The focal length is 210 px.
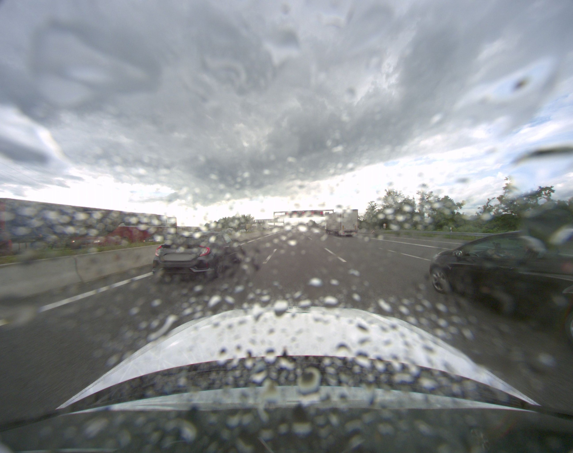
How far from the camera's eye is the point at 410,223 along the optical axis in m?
54.9

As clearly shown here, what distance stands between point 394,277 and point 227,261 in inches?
213

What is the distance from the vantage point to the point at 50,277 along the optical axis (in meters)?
5.44

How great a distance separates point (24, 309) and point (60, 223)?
1995 cm

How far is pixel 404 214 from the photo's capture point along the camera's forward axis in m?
63.6

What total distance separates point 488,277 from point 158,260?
605 centimetres

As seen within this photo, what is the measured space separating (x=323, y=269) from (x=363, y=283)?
2086mm

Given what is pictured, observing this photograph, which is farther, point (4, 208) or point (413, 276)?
point (4, 208)

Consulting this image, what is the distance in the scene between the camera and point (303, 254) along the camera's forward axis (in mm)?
12052

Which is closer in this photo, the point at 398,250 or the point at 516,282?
the point at 516,282

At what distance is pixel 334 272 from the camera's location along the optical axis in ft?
23.7

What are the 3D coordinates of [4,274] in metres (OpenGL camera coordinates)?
(-6.14, -1.04, -4.61)

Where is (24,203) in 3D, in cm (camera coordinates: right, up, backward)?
(-1941, 155, -1562)

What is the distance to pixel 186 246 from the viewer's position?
462 centimetres

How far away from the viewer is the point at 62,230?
719 inches

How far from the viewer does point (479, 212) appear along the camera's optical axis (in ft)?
108

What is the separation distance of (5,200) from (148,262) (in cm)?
2068

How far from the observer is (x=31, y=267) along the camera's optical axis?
5.08 m

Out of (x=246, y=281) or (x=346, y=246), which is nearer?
(x=246, y=281)

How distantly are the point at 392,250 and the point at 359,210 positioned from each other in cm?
1700

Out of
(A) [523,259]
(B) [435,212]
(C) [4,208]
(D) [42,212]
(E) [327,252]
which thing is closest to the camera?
(A) [523,259]

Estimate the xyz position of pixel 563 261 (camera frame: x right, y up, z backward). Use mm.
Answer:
(3722, -487, -2922)

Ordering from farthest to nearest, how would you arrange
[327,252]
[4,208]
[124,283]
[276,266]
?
[4,208], [327,252], [276,266], [124,283]
